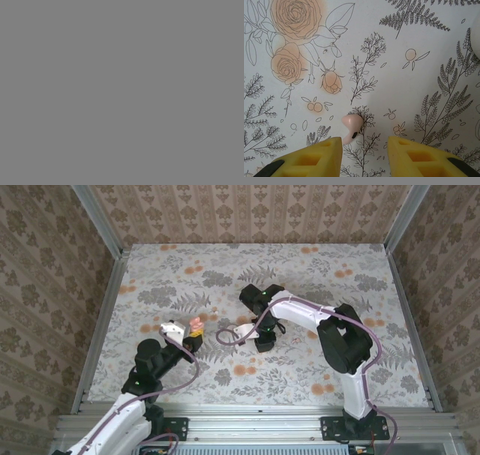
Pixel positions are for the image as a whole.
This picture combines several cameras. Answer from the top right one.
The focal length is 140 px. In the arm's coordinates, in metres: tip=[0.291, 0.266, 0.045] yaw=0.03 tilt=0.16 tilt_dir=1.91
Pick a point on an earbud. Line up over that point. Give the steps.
Earbud: pixel (351, 127)
Going straight down, the gripper lands at: (366, 118)
Offset right in the picture ≈ -0.012 m
Offset up in the picture ≈ -0.005 m
Picture right, in the arm's axes = (cos(yaw), sin(yaw)) = (cos(0.03), sin(0.03)) = (1.000, 0.030)
Picture up, in the arm's axes = (-sin(yaw), cos(yaw)) = (-0.030, 1.000)
Move = offset right * picture right + offset up * picture up = -0.012 * (1.000, 0.030) + (-0.005) * (-0.030, 1.000) = (-0.012, -0.005) m
New position = tip + move = (0.291, 0.266) + (-0.012, -0.005) = (0.279, 0.261) m
Distance to move = sqrt((-0.012)^2 + (-0.005)^2) = 0.013 m
Already lined up (within 0.02 m)? 0.013 < 0.02, so yes
